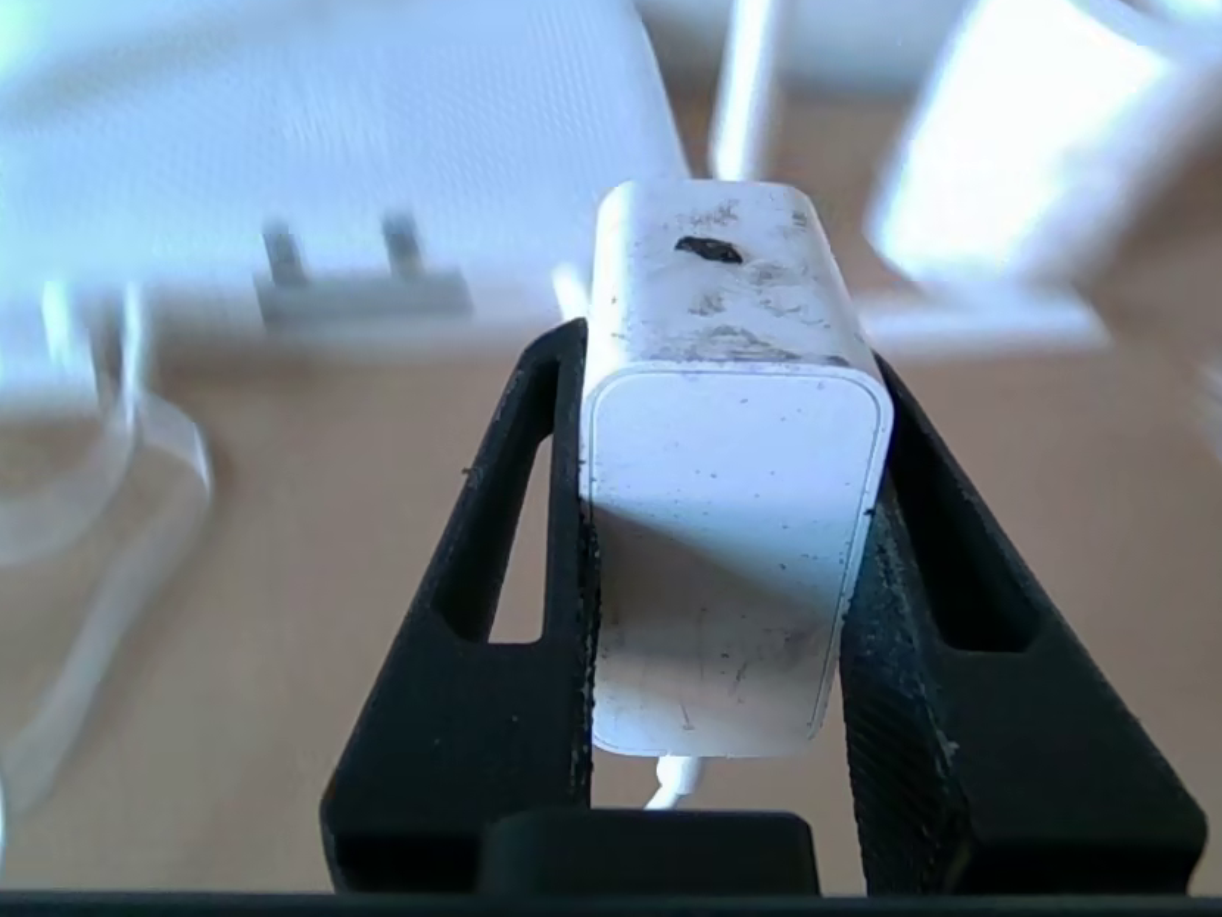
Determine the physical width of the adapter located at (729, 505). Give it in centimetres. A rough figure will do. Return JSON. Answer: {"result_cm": 3}
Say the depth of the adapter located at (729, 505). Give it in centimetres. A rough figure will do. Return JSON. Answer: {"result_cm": 10}
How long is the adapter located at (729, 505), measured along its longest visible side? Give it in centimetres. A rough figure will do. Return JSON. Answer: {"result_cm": 7}
